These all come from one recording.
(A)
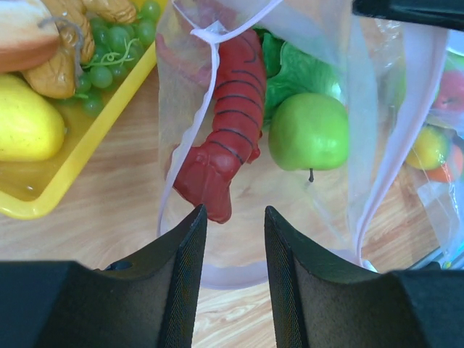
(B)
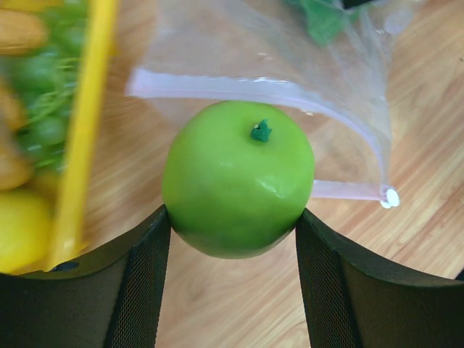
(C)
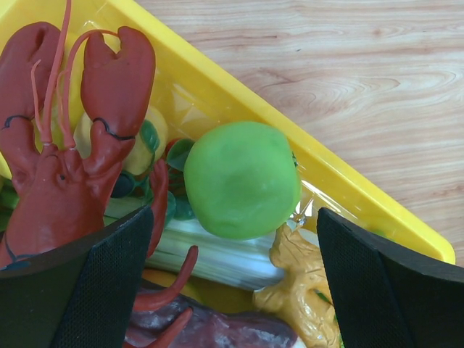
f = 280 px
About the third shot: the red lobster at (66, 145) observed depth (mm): 155
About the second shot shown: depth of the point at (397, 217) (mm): 290
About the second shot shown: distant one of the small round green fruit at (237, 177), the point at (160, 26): point at (160, 26)
